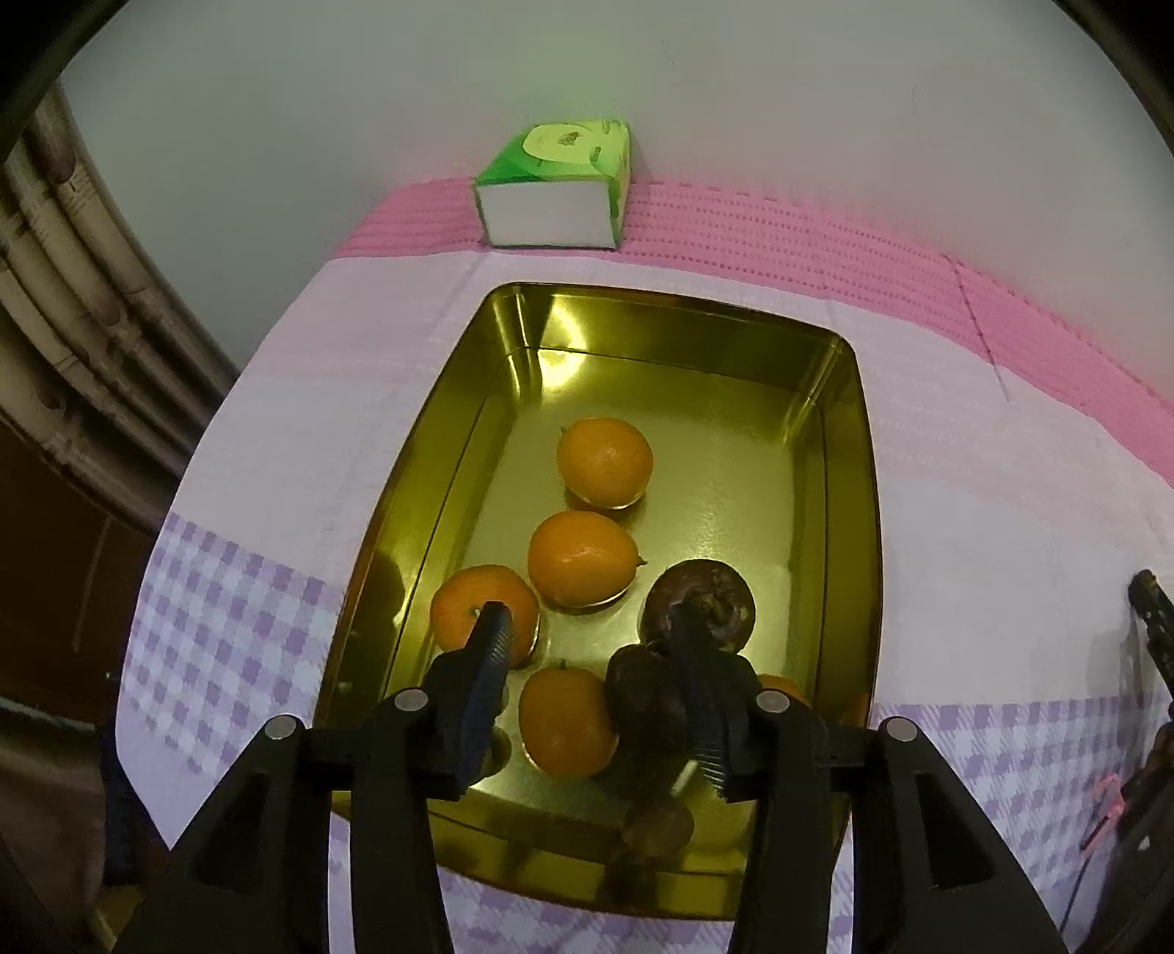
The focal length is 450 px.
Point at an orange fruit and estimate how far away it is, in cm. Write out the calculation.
Pixel: (605, 459)
Opposite edges: (557, 450), (650, 474)
Size in pixels = √((650 − 557)² + (474 − 450)²) = 96 px
Physical size ≈ 3.8 cm
Distance from the camera = focal length × physical size / size in pixels = 450 × 3.8 / 96 = 17.8 cm
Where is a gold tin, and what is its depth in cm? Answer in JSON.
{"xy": [748, 405], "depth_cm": 21.5}
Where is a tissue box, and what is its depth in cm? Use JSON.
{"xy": [556, 187], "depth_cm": 24.2}
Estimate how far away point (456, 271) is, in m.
0.281
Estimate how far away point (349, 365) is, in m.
0.247
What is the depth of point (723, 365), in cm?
21.6
